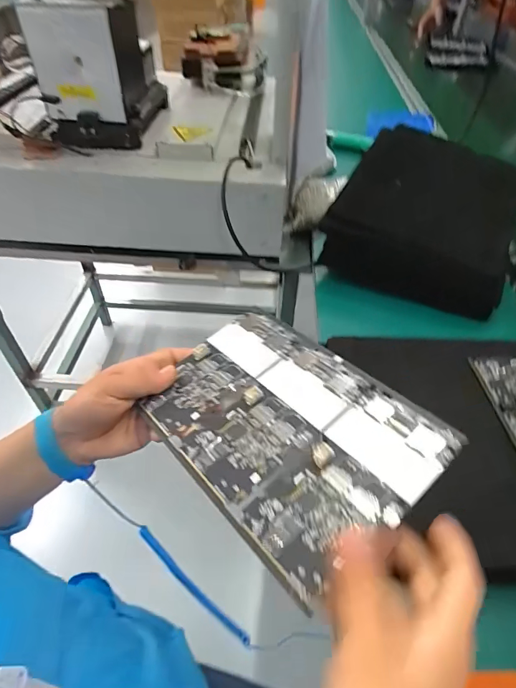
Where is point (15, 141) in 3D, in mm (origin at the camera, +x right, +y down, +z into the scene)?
(-379, -316, 637)

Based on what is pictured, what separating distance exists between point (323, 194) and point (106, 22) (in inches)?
16.40

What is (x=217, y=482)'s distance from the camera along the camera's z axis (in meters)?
0.263

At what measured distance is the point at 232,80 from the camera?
83.3 cm

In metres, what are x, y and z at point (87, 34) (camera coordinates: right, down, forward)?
(-0.227, -0.413, 0.544)

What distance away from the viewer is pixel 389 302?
619 millimetres

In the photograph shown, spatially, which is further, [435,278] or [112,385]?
[435,278]

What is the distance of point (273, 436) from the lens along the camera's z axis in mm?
280

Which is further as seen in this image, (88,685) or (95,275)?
(95,275)

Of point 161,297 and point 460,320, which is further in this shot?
point 161,297

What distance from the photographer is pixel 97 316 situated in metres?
1.523

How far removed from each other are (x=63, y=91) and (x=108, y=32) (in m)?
0.115

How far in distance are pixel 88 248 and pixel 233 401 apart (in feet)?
1.708

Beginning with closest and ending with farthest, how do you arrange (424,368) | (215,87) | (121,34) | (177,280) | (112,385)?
(112,385) → (424,368) → (121,34) → (215,87) → (177,280)

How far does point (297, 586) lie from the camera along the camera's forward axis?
21.4 centimetres

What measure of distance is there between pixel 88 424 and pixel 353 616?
223mm

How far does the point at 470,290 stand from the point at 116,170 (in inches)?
21.71

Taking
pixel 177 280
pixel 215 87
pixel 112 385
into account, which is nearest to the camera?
pixel 112 385

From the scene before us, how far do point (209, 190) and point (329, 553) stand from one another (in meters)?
0.520

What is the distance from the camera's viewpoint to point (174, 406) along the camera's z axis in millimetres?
314

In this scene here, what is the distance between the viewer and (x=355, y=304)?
0.632 meters

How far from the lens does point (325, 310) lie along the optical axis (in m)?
0.643

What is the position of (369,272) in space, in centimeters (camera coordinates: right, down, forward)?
(17.0, -11.0, 62.2)
